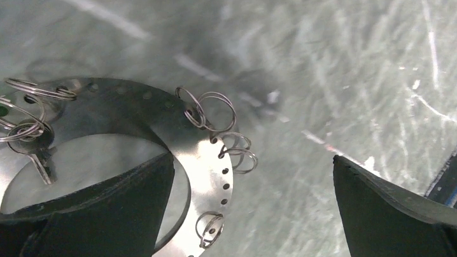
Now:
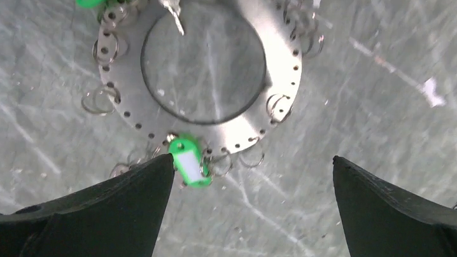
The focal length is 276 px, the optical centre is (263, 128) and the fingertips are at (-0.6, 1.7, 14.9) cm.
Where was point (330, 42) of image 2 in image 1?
[284, 136]
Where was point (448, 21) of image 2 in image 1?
[386, 108]
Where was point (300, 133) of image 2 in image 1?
[250, 229]
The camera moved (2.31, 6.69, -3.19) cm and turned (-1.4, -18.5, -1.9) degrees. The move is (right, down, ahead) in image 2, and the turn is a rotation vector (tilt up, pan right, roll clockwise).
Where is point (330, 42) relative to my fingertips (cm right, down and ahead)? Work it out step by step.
Same point in image 1: (284, 136)
Lens distortion: small
With the camera's turn undone = (284, 136) rotated by (1.4, 18.5, 1.9) degrees = (379, 132)
Disparity in y = 132 - 42 = 90 px
Pixels from centre = 132 - 128 = 4 px
Depth = (focal length * move down - pixels from centre * move ahead) / disparity = (276 * 6.69 - 4 * (-3.19)) / 90 = (1846.44 - (-12.76)) / 90 = 1859.2 / 90 = 20.7 cm
Right of the camera = (x - centre x) * depth / focal length = (330 - 263) * 20.7 / 276 = 5.0 cm
Down from the camera = (y - centre y) * depth / focal length = (42 - 128) * 20.7 / 276 = -6.5 cm
From the fingertips = (right, down, depth) - fingertips = (5.0, -6.5, 20.7) - (-0.6, 1.7, 14.9) = (5.6, -8.2, 5.8) cm
Between the fingers? no
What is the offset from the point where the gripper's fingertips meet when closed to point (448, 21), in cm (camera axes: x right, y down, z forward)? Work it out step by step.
Same point in image 1: (386, 108)
Lens distortion: small
With the camera's turn undone = (386, 108) rotated by (1.4, 18.5, 1.9) degrees = (518, 102)
Disparity in y = 102 - 21 = 81 px
Pixels from centre = 102 - 128 = -26 px
Depth = (focal length * move down - pixels from centre * move ahead) / disparity = (276 * 6.69 - (-26) * (-3.19)) / 81 = (1846.44 - 82.94) / 81 = 1763.5 / 81 = 21.8 cm
Right of the camera ~ 14.8 cm
Down from the camera ~ -8.6 cm
From the fingertips = (right, down, depth) - fingertips = (14.8, -8.6, 21.8) - (-0.6, 1.7, 14.9) = (15.4, -10.3, 6.9) cm
Between the fingers? no
